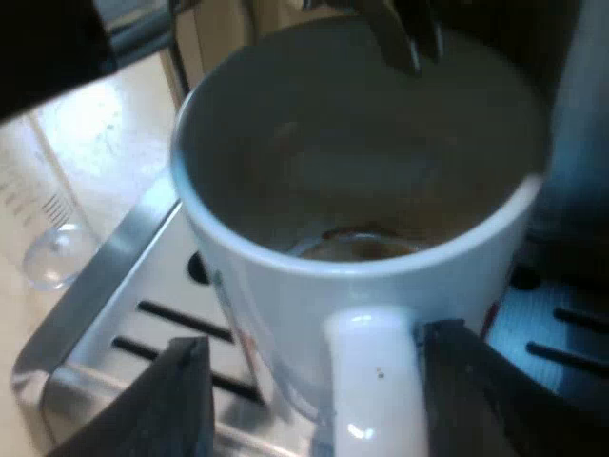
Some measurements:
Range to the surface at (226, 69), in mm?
Around 147 millimeters
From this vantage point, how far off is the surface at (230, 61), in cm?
Around 14.7 centimeters
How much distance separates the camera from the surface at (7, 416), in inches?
Around 10.0 inches
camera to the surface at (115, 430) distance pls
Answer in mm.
Around 81 millimeters
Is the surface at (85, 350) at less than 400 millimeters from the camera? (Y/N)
Y
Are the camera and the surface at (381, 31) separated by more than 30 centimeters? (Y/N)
N
